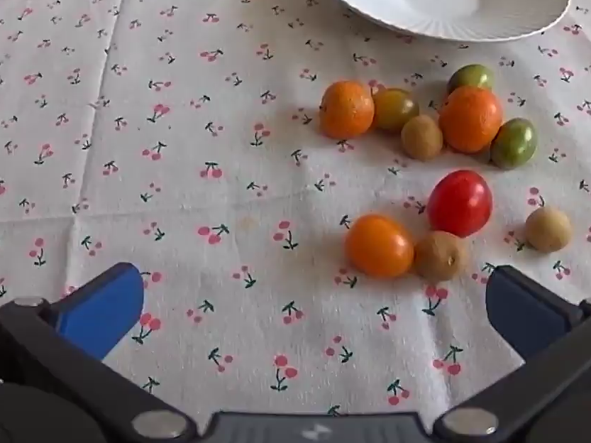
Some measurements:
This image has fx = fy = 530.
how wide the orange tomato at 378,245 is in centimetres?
Approx. 3.7 cm.

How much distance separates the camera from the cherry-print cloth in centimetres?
Approx. 36.4 cm.

